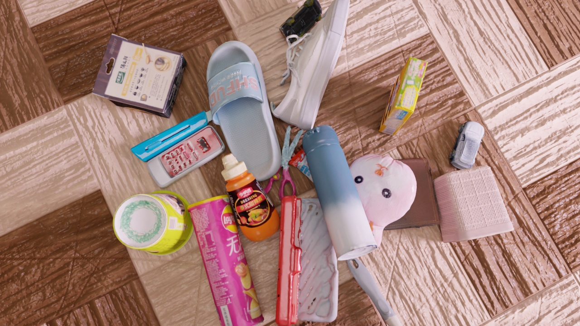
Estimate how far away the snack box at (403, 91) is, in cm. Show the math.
Edge pixels: (415, 58), (391, 135)
Actual size across the view ≈ 13.5 cm
Apparent size = √((415 - 391)² + (135 - 58)²) = 81 px
Focal length ≈ 420 px
Distance = focal length × actual size / apparent size = 420 × 13.5 / 81 = 70.0 cm
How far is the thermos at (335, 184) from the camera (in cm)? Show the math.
Edge pixels: (315, 127), (359, 256)
Actual size across the view ≈ 21.7 cm
Apparent size = √((359 - 315)² + (256 - 127)²) = 136 px
Distance = focal length × actual size / apparent size = 420 × 21.7 / 136 = 67.0 cm
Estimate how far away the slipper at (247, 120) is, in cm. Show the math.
Edge pixels: (225, 41), (258, 181)
Actual size across the view ≈ 24.2 cm
Apparent size = √((258 - 225)² + (181 - 41)²) = 144 px
Distance = focal length × actual size / apparent size = 420 × 24.2 / 144 = 70.6 cm
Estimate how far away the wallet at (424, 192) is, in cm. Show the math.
Edge pixels: (412, 158), (412, 227)
Actual size across the view ≈ 12.0 cm
Apparent size = 227 - 158 = 69 px
Distance = focal length × actual size / apparent size = 420 × 12.0 / 69 = 73.0 cm
